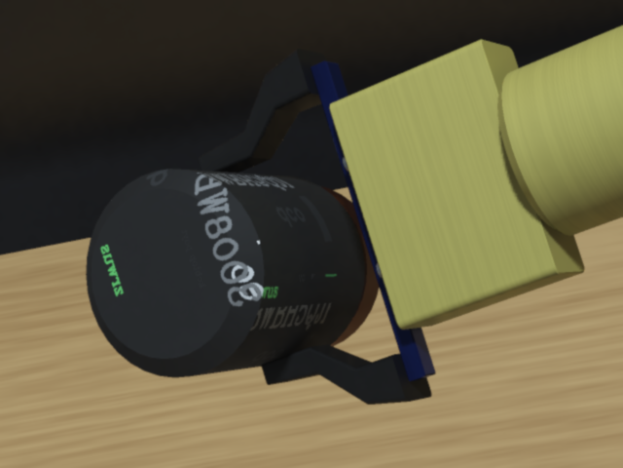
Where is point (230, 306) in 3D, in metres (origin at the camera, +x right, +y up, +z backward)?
(-0.023, -0.021, -0.501)

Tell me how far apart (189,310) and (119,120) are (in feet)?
1.77

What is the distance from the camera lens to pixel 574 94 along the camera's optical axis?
0.48 m

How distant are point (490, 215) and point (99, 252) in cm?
11.8

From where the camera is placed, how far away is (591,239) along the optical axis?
92.8cm

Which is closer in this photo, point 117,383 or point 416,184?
point 416,184

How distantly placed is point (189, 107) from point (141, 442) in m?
0.22

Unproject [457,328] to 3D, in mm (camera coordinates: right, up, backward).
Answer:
(76, -49, -909)

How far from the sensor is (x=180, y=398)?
923 mm

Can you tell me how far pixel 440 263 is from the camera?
1.666 ft

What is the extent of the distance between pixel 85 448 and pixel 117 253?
0.41m

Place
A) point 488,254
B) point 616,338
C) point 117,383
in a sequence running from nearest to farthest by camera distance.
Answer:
point 488,254, point 616,338, point 117,383

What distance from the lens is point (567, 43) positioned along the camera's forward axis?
1001mm

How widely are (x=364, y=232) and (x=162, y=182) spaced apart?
0.210 ft

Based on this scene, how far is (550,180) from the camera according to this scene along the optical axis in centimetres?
48.3

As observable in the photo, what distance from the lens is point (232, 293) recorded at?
50.1 cm

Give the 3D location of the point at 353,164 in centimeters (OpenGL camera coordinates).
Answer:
(1.3, 2.1, -52.1)

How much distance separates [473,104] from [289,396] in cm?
42.5

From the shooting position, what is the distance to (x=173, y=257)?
0.51 meters

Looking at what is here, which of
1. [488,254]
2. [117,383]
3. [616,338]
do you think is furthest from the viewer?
[117,383]

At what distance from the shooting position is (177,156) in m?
1.06

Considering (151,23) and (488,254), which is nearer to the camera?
(488,254)
